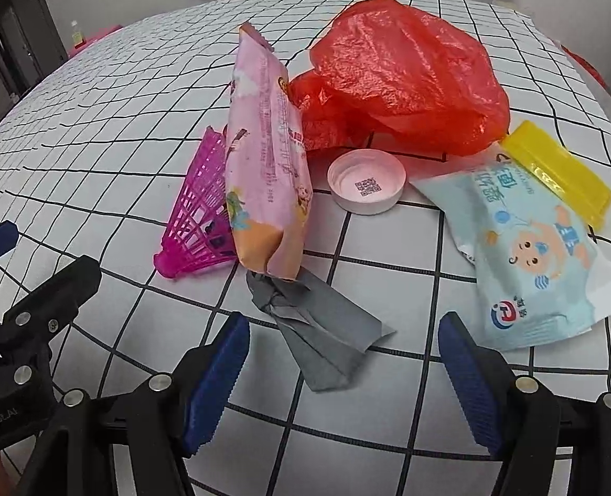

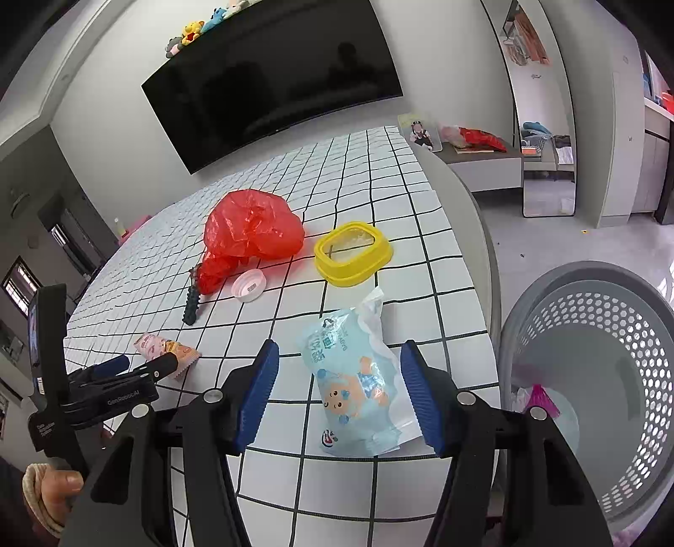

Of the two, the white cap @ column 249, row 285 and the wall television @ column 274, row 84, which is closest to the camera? The white cap.
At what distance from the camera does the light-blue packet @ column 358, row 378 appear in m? 0.128 m.
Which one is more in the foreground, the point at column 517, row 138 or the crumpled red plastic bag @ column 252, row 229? The crumpled red plastic bag @ column 252, row 229.
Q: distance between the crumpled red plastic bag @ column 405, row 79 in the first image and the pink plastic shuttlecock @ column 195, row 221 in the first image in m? 0.111 m.
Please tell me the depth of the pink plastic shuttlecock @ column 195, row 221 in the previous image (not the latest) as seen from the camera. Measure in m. 0.146 m.
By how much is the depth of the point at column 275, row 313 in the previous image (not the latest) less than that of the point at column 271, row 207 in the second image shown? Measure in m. 0.116 m.
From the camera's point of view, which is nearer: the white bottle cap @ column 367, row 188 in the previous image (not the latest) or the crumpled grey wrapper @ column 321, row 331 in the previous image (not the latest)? The crumpled grey wrapper.
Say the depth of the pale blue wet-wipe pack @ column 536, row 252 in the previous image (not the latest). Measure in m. 0.098 m.
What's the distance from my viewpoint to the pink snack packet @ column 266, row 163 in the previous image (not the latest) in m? 0.114 m.
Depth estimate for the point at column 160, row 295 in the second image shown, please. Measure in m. 0.351 m.
